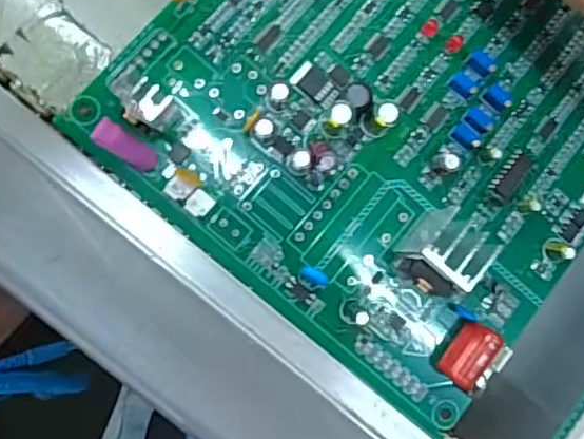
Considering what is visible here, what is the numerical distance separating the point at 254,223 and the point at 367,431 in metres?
0.081

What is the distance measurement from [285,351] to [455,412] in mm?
68

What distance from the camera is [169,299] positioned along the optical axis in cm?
21.5

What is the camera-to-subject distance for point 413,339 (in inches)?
9.21

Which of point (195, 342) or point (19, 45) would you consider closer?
point (195, 342)

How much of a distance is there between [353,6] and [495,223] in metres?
0.099

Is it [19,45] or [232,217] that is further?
[19,45]

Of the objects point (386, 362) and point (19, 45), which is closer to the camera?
point (386, 362)

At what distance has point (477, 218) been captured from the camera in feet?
0.774

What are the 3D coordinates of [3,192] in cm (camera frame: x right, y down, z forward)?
(-9.1, -0.9, 21.4)

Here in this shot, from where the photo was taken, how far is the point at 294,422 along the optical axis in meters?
0.221

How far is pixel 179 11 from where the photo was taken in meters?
0.229

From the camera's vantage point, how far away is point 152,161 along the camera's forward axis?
0.225 meters

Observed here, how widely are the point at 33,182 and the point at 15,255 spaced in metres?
0.024

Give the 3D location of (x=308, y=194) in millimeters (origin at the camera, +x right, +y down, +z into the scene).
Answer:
(6, -9, 232)

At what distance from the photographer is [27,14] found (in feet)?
1.075

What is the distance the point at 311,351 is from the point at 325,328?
11 mm

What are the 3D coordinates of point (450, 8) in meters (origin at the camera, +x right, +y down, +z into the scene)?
(0.062, -0.082, 0.235)

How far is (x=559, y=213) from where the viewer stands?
238 millimetres

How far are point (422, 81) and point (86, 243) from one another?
131 millimetres

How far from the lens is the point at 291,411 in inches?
8.69
